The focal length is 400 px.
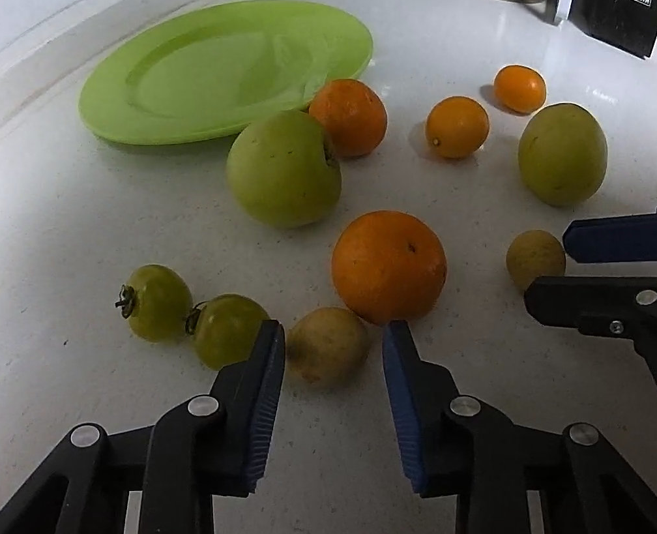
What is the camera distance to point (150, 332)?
0.452ft

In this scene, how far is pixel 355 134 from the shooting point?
184mm

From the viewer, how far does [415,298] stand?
13.1cm

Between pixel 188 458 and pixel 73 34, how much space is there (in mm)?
407

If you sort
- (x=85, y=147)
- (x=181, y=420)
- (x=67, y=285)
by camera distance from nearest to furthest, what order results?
(x=181, y=420) → (x=67, y=285) → (x=85, y=147)

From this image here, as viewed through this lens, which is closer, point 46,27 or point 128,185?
point 128,185

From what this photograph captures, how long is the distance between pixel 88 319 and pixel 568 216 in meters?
0.238

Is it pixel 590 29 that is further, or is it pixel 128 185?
pixel 590 29

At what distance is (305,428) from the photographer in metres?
0.132

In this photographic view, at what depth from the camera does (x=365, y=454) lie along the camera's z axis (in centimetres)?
12.5

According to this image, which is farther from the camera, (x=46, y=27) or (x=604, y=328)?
(x=46, y=27)

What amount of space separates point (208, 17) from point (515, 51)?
0.922ft

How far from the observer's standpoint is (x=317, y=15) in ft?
0.947

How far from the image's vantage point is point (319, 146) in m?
0.155

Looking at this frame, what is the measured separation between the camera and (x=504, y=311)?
0.152 meters

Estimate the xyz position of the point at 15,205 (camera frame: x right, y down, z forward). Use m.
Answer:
(-0.205, -0.034, 0.201)

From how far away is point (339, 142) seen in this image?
18.6cm

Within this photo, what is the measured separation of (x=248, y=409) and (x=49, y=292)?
5.88 inches

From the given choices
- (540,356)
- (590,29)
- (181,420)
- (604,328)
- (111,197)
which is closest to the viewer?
(181,420)

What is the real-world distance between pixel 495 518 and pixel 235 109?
23.7 cm

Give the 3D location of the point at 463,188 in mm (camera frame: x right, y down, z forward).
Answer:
(68, -39, 191)

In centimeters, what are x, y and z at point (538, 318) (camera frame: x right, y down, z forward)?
(7.4, 2.0, 12.8)

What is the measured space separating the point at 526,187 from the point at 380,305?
0.119 meters
